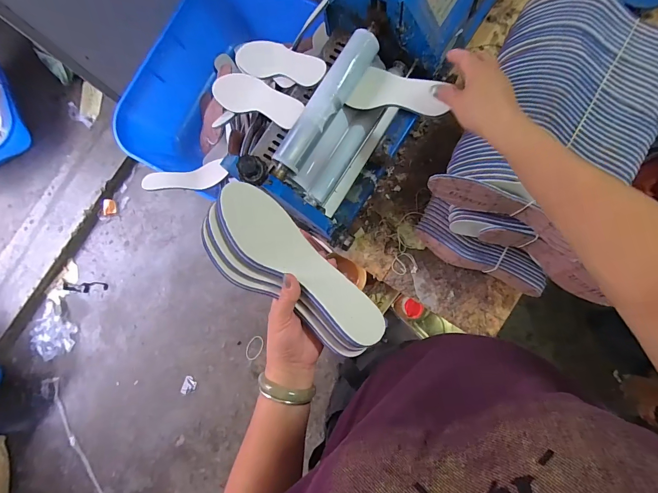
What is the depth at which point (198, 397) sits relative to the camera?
1.42 m

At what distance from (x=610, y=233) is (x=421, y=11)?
0.43 meters

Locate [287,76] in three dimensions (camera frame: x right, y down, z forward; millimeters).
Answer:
(-80, -324, 627)

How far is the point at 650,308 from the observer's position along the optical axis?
10.51 inches

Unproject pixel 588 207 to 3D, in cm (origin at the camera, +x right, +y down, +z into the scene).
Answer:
(23.5, -3.5, 29.8)

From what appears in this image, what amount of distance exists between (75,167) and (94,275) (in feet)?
1.74

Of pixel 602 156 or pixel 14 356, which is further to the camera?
pixel 14 356

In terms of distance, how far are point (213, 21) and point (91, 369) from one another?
1502mm

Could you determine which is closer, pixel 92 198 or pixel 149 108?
pixel 149 108

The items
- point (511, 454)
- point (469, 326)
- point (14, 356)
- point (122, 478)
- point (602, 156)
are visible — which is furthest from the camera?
point (14, 356)

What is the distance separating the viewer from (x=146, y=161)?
899mm

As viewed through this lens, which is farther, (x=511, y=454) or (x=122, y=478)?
(x=122, y=478)

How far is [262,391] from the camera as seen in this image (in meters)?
0.38

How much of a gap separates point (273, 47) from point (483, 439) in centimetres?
70.4

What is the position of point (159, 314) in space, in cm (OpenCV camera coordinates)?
(-75.6, 30.4, 146.5)

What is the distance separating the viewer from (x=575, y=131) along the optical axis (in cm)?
45.9

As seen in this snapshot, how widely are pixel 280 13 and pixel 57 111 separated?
1355 mm

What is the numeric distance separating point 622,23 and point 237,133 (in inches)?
27.04

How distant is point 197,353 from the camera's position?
1402 mm

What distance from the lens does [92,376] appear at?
1.46m

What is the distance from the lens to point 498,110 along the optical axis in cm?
35.7

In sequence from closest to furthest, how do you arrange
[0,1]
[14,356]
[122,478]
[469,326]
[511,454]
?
[511,454] → [469,326] → [0,1] → [122,478] → [14,356]

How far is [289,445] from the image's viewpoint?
1.214ft
